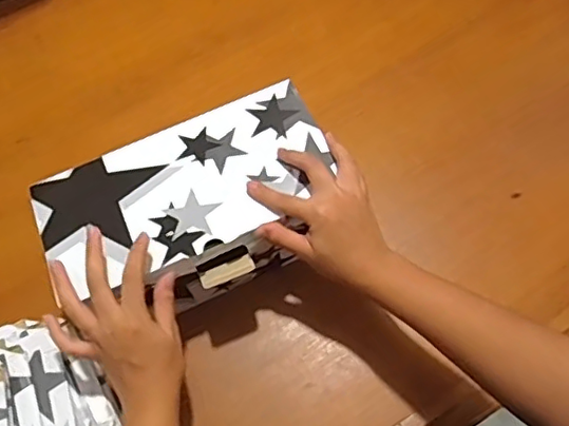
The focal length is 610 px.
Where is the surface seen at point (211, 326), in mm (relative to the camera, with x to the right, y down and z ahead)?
(-74, 115, 615)

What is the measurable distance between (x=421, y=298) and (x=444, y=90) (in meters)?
0.33

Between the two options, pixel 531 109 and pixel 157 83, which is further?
pixel 157 83

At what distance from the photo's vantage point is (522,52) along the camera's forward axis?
2.388 feet

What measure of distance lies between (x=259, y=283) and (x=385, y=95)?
27.7 centimetres

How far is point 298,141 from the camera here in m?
0.58

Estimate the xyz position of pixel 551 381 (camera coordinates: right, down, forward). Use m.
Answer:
(0.177, 0.111, 0.403)

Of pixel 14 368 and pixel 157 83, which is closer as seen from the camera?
pixel 14 368

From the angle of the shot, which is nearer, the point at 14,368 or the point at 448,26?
the point at 14,368

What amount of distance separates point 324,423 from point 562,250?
0.987 ft

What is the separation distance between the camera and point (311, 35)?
75.7 centimetres

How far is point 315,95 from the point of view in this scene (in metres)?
0.73

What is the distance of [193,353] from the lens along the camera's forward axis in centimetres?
60.5

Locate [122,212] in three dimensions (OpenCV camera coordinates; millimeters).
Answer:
(-148, 0, 557)

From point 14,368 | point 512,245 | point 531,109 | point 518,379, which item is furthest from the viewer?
point 531,109

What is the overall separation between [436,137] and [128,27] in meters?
0.42

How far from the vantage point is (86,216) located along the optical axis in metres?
0.56

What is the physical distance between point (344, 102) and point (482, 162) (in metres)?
0.17

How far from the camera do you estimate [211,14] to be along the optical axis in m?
0.79

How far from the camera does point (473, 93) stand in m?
0.71

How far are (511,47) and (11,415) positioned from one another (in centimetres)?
66.6

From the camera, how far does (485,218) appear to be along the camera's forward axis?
2.136 ft

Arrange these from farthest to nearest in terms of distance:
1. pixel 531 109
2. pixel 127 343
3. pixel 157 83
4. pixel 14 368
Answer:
pixel 157 83 → pixel 531 109 → pixel 14 368 → pixel 127 343
